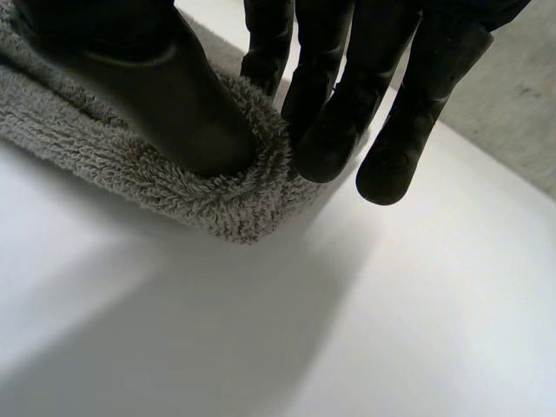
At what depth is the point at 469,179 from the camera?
0.47 metres

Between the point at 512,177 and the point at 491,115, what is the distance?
111 millimetres

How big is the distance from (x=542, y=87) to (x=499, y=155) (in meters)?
0.12

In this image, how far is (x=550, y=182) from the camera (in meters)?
0.56

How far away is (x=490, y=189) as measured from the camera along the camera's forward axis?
1.555 feet

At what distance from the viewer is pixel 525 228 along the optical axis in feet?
1.42

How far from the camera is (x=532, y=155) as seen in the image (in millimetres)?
555

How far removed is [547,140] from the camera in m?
0.54

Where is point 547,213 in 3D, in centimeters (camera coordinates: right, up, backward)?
(40.6, -1.1, -50.5)

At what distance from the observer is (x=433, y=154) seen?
47.6 cm

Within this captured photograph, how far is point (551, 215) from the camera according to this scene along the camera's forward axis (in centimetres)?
50.1

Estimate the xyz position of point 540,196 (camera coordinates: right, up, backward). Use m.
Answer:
(0.422, 0.014, -0.538)

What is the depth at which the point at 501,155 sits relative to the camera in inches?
22.72

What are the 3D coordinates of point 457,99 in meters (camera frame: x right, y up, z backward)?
(0.313, 0.182, -0.583)

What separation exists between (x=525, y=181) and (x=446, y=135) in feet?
0.51

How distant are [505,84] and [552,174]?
0.541ft
